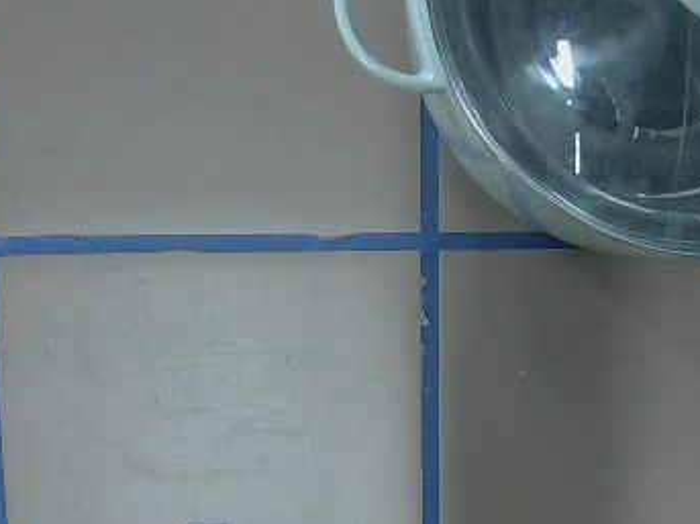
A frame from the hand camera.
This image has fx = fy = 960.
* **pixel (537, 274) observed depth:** 51.3 cm
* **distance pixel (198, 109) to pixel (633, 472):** 30.9 cm
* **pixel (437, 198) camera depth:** 51.3 cm
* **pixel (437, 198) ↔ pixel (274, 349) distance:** 12.0 cm
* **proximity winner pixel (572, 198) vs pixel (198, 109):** Pixel (572, 198)
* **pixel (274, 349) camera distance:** 52.4 cm
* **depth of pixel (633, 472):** 51.8 cm
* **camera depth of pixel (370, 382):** 52.2 cm
